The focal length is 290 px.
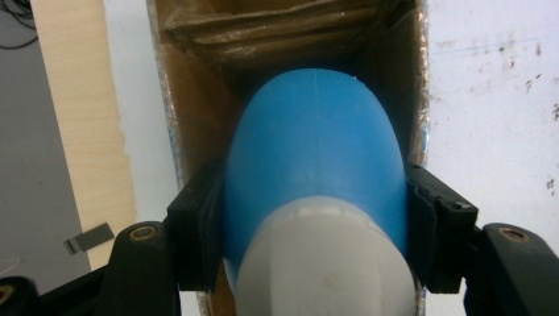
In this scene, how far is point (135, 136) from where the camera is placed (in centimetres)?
29.4

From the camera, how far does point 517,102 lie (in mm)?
263

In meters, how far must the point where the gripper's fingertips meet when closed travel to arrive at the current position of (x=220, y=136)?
0.075

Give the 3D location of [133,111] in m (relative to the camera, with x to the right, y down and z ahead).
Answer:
(-0.148, -0.048, 0.291)

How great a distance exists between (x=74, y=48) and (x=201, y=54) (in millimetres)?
232

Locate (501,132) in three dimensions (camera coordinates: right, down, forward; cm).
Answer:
(21.1, -2.4, 26.8)

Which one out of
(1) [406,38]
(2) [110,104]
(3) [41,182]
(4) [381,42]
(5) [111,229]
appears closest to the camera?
(1) [406,38]

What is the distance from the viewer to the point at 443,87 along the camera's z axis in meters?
0.266

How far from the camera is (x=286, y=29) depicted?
0.477 feet

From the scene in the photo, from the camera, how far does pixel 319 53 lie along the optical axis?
18.8 cm

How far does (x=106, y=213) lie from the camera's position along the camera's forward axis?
0.321m

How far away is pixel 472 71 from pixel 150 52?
308 mm

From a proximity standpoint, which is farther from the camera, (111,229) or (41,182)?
(41,182)

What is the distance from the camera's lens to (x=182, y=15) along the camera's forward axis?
0.419ft

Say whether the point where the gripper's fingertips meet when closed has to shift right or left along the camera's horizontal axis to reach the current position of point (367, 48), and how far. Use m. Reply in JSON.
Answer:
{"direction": "right", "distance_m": 0.042}

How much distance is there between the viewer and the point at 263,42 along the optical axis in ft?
0.548

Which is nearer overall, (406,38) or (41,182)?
(406,38)

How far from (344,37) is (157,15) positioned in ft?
0.330

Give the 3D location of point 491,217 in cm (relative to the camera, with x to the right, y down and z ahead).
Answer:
(21.0, 6.0, 27.9)

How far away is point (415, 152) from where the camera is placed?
10.4 cm

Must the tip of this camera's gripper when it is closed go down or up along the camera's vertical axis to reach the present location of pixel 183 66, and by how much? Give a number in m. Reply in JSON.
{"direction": "up", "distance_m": 0.049}

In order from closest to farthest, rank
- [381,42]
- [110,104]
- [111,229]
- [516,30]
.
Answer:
[381,42], [516,30], [110,104], [111,229]

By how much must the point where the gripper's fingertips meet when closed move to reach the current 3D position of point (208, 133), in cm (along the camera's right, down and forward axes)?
(-4.8, -2.0, 4.1)

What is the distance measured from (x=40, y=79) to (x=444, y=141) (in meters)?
1.181

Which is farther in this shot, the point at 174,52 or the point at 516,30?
the point at 516,30

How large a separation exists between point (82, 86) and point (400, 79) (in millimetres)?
319

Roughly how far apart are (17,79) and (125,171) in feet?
3.225
